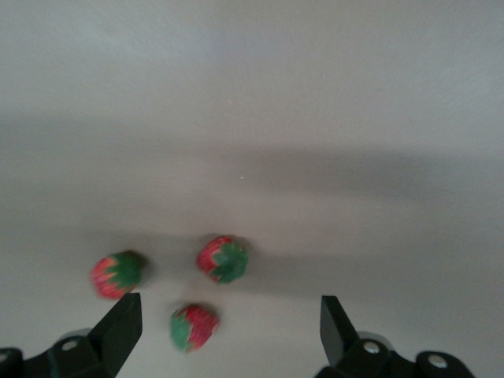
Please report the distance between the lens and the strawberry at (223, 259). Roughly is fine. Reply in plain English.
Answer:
202 millimetres.
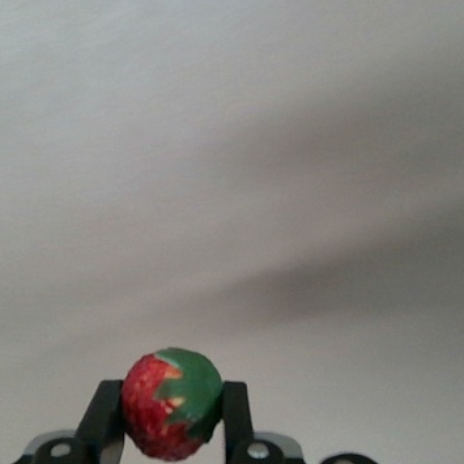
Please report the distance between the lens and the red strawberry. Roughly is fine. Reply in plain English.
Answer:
142 millimetres.
